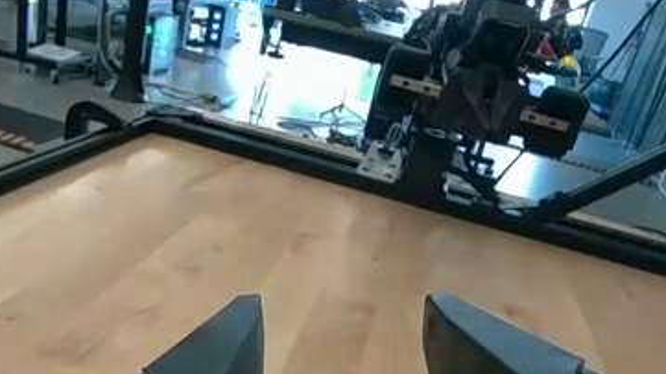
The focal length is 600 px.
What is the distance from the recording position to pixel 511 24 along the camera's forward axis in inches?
21.89

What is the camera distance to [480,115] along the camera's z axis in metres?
0.550

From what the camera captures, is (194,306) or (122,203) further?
(122,203)

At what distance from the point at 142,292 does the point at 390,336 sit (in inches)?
7.40

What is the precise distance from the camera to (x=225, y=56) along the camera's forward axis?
467.4cm

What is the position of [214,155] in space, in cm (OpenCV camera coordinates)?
(-15.2, -4.0, 76.1)

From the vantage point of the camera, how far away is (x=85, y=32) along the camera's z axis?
443.5cm

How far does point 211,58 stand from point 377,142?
158.17 inches

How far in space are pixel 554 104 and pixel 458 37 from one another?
0.120 metres

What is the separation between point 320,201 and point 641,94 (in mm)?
4790

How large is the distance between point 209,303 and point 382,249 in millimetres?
219

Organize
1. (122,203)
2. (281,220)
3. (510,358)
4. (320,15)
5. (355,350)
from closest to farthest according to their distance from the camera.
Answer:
(510,358), (355,350), (122,203), (281,220), (320,15)

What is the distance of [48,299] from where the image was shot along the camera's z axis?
392 millimetres

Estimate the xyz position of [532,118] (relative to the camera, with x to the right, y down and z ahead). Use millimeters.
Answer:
(186, -63, 583)

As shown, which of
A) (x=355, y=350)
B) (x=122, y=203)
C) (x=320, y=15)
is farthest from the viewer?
(x=320, y=15)

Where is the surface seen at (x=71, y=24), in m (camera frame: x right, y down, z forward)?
(-1.963, -1.214, 4.409)

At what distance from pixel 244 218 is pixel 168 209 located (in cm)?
7.5

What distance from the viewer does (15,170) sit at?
1.777 ft

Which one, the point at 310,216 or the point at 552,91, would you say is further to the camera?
the point at 310,216

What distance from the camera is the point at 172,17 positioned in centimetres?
428.5

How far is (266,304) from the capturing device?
0.451 m

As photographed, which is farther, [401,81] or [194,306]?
[401,81]

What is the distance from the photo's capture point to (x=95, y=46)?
14.572 feet
